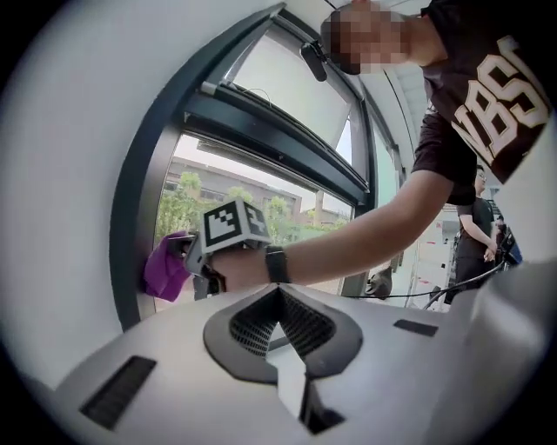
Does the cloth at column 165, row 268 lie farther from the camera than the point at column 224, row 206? yes
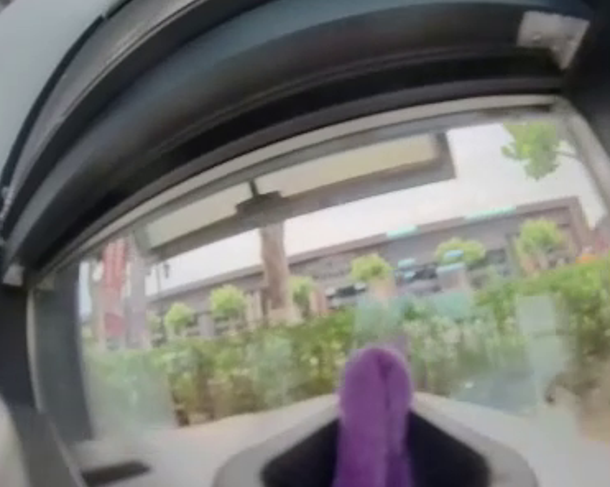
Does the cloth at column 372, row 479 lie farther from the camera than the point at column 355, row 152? no
